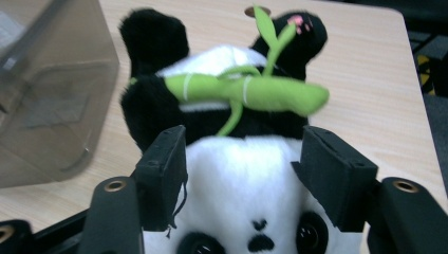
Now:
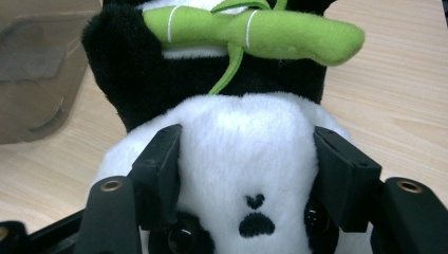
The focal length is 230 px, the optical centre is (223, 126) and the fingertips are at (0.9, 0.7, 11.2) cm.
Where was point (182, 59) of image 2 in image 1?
[195, 112]
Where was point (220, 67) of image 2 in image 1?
[225, 117]
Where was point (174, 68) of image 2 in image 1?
[189, 119]
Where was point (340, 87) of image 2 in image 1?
[328, 125]
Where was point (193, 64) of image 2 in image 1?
[204, 115]
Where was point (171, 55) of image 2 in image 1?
[187, 109]
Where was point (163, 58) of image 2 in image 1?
[180, 112]
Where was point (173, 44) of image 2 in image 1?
[188, 102]
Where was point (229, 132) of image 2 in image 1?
[240, 168]
